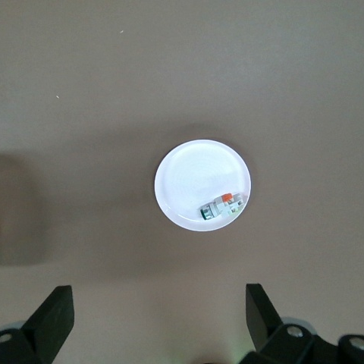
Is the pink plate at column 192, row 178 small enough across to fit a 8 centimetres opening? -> no
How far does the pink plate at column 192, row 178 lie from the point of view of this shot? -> approx. 57.5 centimetres
